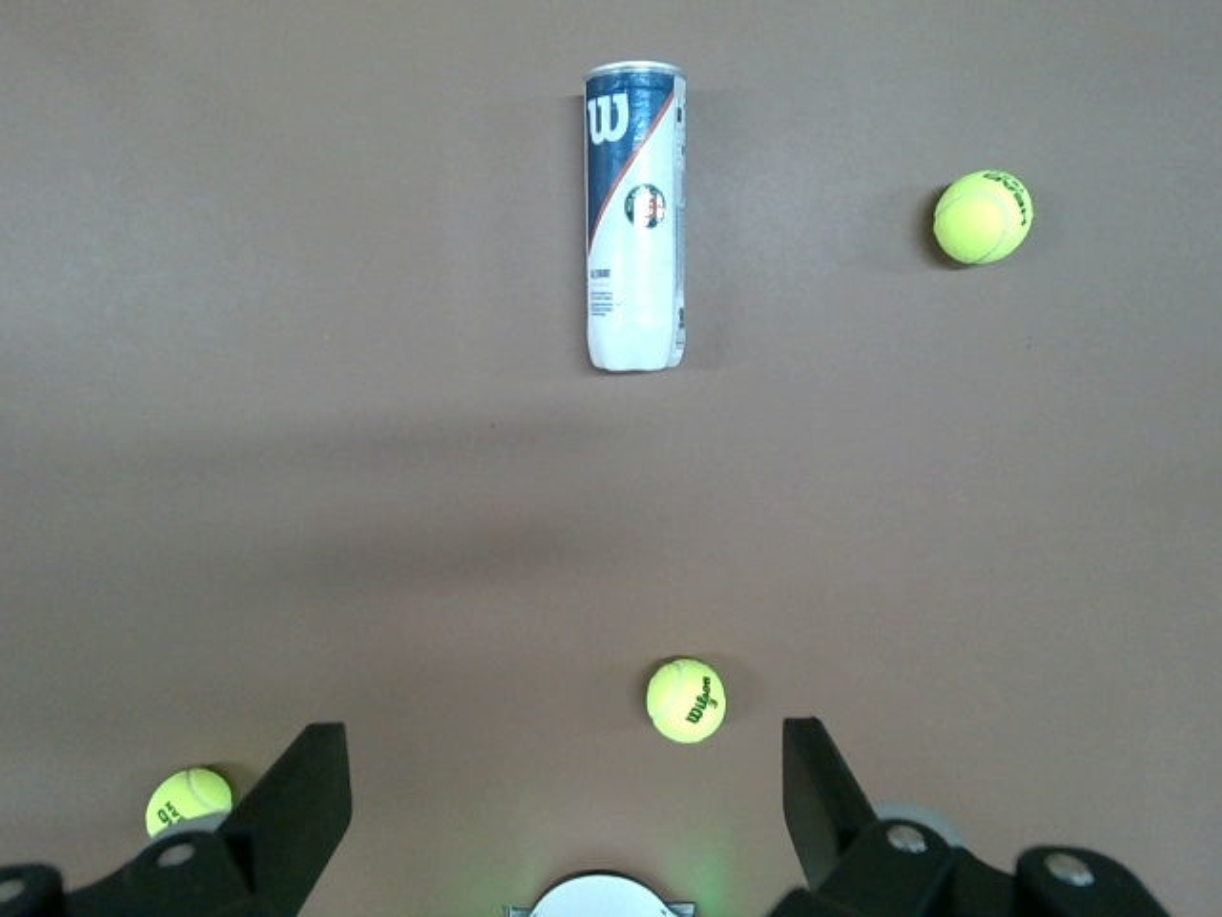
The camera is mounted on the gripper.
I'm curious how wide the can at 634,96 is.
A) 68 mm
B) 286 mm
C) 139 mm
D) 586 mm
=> A) 68 mm
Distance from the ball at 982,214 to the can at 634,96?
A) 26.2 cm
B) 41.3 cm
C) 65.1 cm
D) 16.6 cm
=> A) 26.2 cm
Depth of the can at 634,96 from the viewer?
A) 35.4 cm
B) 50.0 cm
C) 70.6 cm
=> B) 50.0 cm
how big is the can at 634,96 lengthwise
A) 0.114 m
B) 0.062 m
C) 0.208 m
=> C) 0.208 m
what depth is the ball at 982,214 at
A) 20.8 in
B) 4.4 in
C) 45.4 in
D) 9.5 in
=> A) 20.8 in
